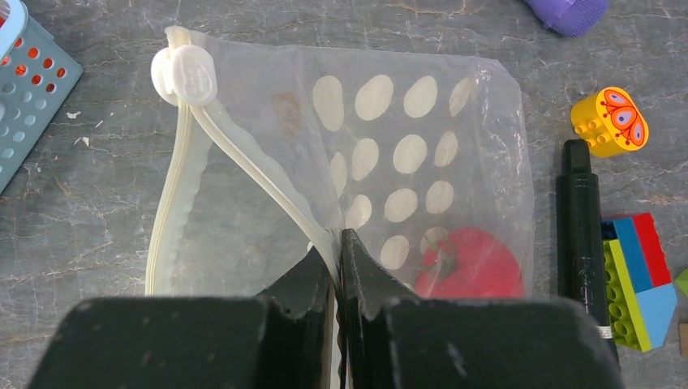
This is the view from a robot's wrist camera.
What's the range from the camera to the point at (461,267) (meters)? 0.216 m
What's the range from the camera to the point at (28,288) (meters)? 0.274 m
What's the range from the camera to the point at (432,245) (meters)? 0.213 m
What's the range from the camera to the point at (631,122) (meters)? 0.319 m
